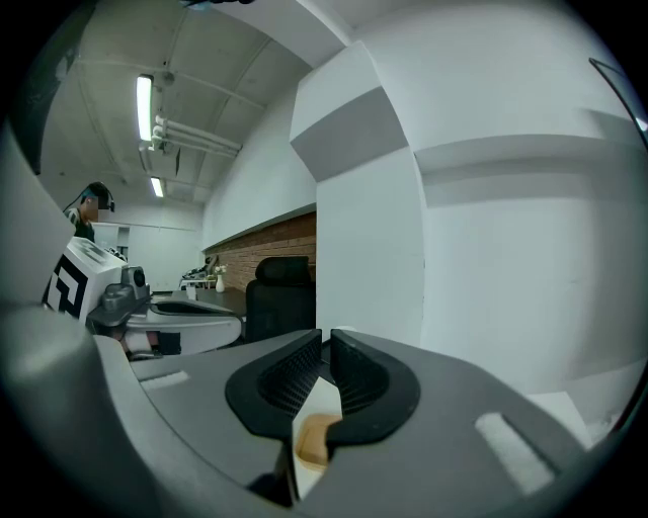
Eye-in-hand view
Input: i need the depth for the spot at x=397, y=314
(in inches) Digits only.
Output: 16
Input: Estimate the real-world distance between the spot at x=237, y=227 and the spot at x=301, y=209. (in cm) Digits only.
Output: 112
